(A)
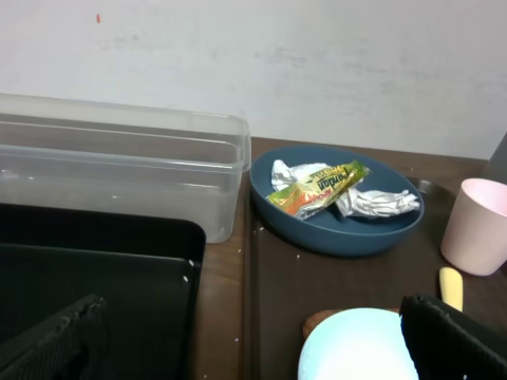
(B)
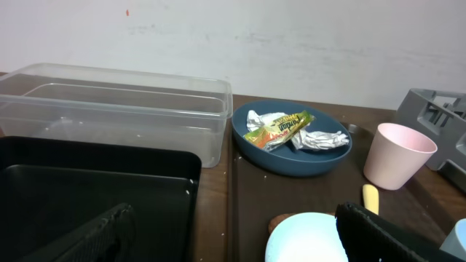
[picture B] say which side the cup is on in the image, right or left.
right

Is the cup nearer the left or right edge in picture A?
right

